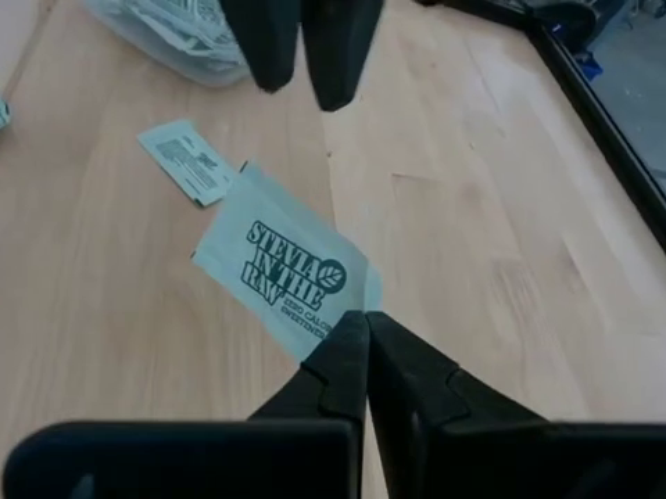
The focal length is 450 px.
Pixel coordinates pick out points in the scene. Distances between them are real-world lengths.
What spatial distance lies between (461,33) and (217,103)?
33.4cm

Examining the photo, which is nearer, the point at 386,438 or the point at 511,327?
the point at 386,438

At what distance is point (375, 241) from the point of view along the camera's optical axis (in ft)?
0.905

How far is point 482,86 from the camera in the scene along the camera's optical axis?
1.471ft

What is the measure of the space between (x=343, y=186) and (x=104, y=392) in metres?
0.183

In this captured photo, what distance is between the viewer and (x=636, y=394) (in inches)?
11.03

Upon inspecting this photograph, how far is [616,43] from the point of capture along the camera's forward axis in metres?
3.427

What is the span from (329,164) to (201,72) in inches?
4.22

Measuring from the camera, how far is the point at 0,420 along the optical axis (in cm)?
15.8

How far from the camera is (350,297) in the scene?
0.114 meters

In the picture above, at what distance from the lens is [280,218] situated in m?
0.129

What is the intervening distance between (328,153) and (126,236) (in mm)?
146

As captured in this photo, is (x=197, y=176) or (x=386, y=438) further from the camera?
(x=197, y=176)

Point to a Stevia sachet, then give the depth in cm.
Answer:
[286,270], 12.5 cm

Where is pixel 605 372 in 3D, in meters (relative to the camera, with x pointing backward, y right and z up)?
(-0.282, 0.169, -0.076)

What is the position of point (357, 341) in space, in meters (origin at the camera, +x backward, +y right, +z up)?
(-0.086, 0.005, -0.018)

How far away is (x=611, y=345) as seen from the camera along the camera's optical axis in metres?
0.298

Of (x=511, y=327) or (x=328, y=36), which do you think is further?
(x=511, y=327)
